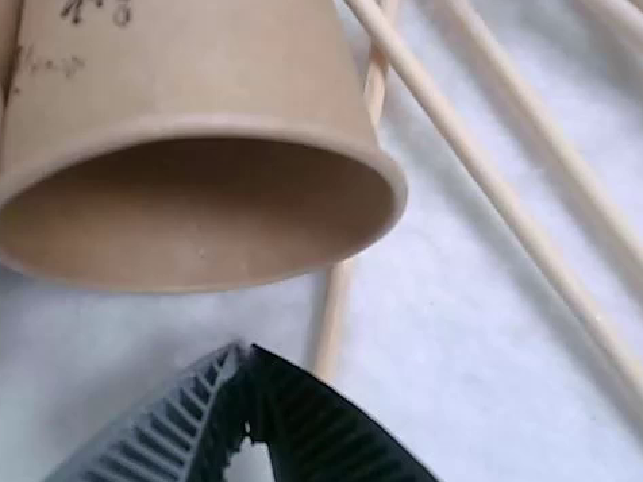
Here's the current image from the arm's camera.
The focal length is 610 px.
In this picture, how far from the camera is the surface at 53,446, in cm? 14.7
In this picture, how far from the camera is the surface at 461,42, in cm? 15.1
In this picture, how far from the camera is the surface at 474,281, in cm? 14.0
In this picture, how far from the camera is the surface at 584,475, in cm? 13.1
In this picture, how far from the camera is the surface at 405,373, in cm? 13.9
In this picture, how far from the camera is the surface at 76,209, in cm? 12.5
